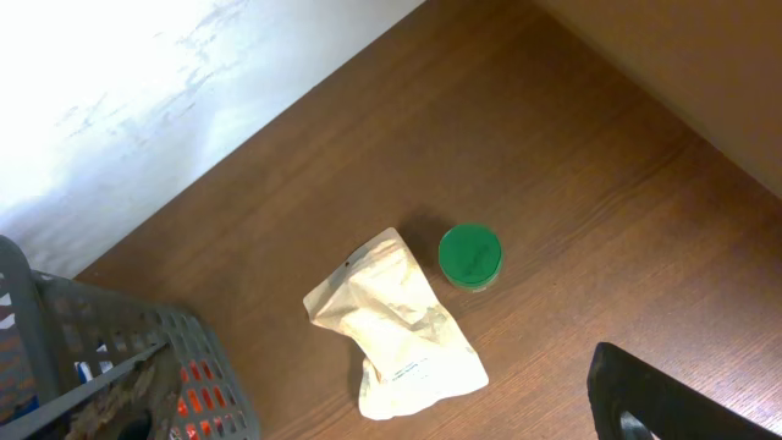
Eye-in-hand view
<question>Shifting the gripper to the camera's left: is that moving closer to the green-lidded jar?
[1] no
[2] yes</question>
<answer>1</answer>
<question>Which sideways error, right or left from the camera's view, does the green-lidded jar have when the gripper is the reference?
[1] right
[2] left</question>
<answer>1</answer>
